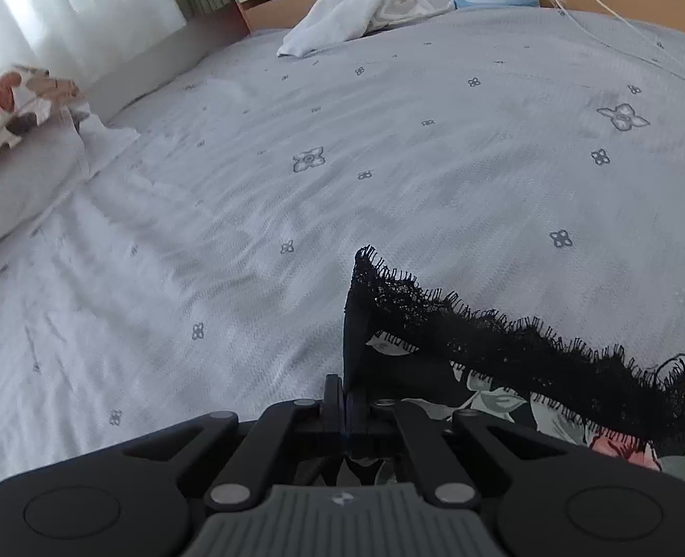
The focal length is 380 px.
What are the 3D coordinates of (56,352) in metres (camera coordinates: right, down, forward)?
(-0.266, 0.067, 0.282)

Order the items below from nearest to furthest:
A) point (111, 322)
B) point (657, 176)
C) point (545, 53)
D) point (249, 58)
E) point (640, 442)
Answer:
1. point (640, 442)
2. point (657, 176)
3. point (111, 322)
4. point (545, 53)
5. point (249, 58)

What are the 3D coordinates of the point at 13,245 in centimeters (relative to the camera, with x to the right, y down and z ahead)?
(-65.7, -7.0, 55.8)

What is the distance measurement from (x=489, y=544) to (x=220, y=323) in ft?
0.695

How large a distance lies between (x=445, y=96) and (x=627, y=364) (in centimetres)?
28.2

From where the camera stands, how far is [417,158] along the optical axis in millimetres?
272

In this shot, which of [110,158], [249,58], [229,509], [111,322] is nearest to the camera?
[229,509]

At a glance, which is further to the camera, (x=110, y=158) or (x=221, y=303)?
(x=110, y=158)

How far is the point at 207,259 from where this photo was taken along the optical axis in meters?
0.281

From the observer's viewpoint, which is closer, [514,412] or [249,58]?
[514,412]

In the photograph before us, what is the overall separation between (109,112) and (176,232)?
104.3cm

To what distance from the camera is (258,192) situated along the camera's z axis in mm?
320

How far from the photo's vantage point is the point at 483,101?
29.5 centimetres

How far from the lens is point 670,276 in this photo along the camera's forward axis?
0.143m

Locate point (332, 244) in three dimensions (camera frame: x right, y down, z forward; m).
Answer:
(-0.006, -0.021, 0.243)

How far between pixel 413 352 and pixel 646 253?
138mm

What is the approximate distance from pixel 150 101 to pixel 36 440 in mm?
998

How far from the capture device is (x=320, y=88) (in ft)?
1.427

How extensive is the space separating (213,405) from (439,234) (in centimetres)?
15.9

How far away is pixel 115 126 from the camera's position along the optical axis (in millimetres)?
876

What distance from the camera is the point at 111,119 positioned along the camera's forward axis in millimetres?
997

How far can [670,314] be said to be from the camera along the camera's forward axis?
5.21 inches

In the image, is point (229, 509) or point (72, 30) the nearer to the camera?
point (229, 509)
